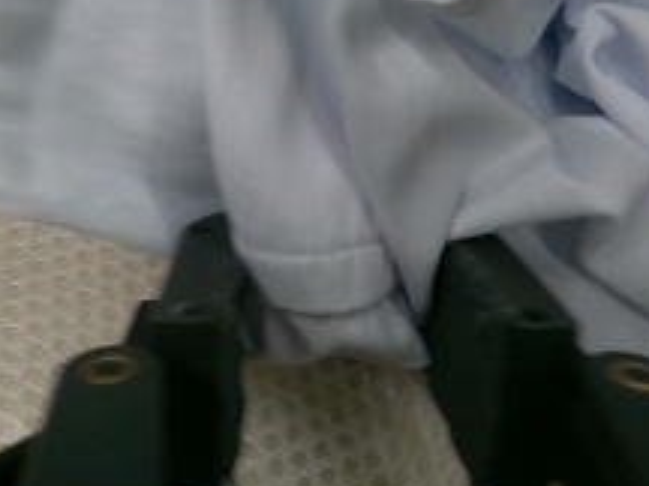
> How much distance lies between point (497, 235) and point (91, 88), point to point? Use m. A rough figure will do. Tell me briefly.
Point (497, 235) and point (91, 88) are 0.06 m apart.
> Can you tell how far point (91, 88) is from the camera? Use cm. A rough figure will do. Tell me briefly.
From the viewpoint of this photo, point (91, 88) is 8 cm away.
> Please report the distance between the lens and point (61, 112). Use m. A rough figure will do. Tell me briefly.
In this image, the depth of point (61, 112) is roughly 0.08 m.
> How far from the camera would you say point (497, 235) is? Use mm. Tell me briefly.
From the viewpoint of this photo, point (497, 235) is 96 mm away.
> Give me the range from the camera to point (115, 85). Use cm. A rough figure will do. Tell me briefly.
Point (115, 85) has a depth from the camera of 8 cm.
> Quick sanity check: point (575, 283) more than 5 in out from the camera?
nope
